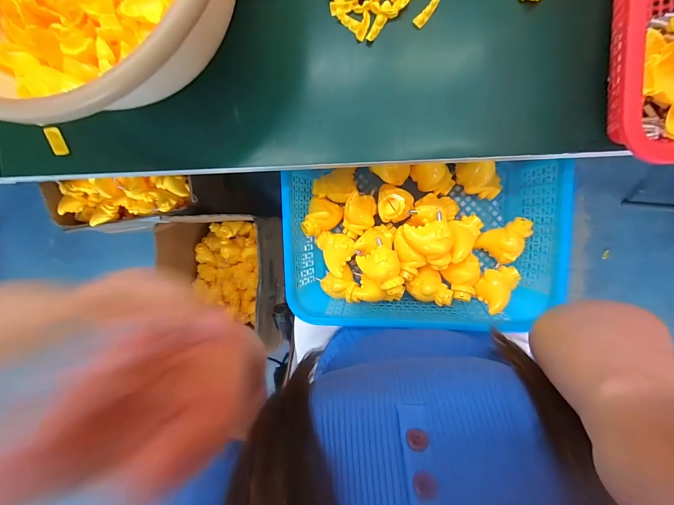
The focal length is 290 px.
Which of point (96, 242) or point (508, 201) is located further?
point (96, 242)

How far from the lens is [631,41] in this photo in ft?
0.76

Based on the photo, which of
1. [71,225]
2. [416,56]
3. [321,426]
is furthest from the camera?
[71,225]

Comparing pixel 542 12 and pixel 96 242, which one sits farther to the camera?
pixel 96 242

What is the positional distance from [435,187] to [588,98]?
0.598ft

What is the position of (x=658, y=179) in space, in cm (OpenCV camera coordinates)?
(98.9, -22.6, 90.4)

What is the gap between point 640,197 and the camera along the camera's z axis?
96.0cm

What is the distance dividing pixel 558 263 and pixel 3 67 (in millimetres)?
652

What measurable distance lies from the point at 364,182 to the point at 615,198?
1.01 m

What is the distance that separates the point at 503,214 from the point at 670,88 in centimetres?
20.1

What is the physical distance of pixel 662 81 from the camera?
10.65 inches

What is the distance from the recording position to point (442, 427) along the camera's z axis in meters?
0.19

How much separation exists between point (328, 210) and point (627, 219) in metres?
1.12

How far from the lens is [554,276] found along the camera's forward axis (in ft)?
1.22

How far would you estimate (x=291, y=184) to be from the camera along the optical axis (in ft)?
1.32

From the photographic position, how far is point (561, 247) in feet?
1.18

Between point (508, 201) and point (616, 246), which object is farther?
point (616, 246)

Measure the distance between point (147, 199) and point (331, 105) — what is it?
53.9 centimetres

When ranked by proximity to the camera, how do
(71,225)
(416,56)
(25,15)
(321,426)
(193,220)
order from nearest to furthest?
(321,426)
(25,15)
(416,56)
(193,220)
(71,225)

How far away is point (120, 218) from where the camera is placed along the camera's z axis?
784 mm

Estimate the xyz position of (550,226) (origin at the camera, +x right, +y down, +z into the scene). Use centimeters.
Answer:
(27.3, -3.4, 37.5)

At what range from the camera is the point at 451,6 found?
0.33 metres

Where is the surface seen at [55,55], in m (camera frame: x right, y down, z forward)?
(-0.299, -0.209, 0.311)
